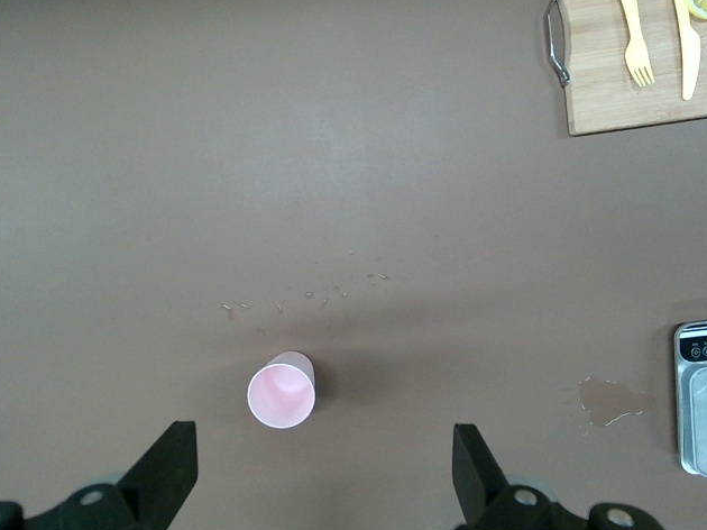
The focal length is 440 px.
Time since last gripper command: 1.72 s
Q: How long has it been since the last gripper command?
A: 1.72 s
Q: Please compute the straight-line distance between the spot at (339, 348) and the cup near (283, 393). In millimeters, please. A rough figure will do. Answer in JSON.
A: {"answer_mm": 92}
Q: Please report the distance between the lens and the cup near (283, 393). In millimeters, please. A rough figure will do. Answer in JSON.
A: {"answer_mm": 559}
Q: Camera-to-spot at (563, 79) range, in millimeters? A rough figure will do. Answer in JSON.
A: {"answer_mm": 526}
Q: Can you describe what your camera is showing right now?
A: Your two dark gripper fingers are over a grey-brown surface with a pale pink cup, some spilled liquid, part of a wooden board with a fork and knife, and part of a silver device at the right edge.
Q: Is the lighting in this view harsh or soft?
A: The lighting is fairly soft, with blurry-edged shadows.
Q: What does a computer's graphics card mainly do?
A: It processes and produces the images shown on a display.
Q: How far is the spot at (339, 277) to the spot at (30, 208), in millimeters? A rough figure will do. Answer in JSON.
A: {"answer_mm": 402}
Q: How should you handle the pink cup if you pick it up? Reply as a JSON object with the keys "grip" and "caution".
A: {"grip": "close gently around the sides", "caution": "avoid squeezing hard and keep it steady in case there is liquid inside"}
